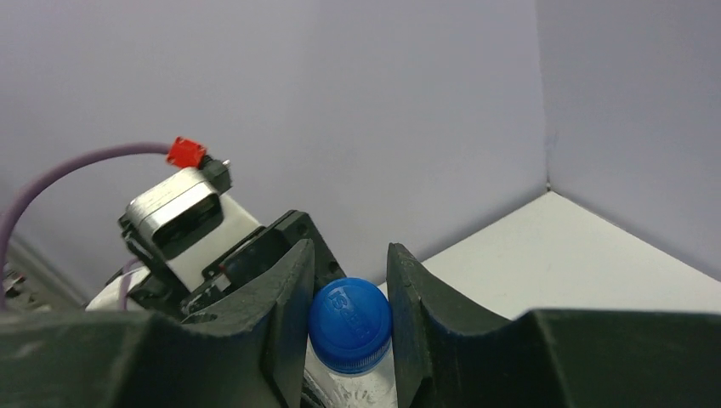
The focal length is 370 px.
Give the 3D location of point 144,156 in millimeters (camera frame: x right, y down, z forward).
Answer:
(-351, -77, 604)

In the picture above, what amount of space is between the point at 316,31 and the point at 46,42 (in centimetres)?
38.1

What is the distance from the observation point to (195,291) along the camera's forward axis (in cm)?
21.3

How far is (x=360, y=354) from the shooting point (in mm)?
118

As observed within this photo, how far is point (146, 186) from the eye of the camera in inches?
24.61

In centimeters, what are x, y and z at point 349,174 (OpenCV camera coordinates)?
(-1.8, -5.8, 75.1)

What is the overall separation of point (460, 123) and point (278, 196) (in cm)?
41.4

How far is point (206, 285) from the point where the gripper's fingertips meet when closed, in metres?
0.11

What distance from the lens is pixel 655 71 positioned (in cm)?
58.7

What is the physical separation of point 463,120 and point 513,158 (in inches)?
7.49

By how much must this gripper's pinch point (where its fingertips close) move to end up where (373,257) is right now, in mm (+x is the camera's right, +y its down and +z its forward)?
(40, 110, 721)

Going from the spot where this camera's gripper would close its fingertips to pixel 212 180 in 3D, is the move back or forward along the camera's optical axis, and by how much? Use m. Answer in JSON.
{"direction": "forward", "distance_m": 0.061}

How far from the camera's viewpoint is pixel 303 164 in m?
0.71

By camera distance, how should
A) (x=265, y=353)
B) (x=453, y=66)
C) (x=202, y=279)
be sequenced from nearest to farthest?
(x=265, y=353) < (x=202, y=279) < (x=453, y=66)

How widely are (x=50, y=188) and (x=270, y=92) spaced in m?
0.38

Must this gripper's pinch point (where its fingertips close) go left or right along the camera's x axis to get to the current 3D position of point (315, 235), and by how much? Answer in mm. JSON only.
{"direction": "left", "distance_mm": 25}

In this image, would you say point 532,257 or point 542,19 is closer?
point 542,19

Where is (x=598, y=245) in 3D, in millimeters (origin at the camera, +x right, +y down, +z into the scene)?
(518, 90, 789)

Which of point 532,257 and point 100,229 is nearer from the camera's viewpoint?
point 100,229

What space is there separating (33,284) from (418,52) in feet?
2.55

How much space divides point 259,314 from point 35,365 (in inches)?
1.79

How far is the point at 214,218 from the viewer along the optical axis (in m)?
0.22

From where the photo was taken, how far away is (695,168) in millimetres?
600

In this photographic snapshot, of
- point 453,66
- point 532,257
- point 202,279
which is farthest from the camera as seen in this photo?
point 532,257

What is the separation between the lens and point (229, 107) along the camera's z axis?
616mm

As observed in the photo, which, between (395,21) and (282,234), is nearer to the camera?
(282,234)

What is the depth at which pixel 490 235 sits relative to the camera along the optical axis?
91.5 cm
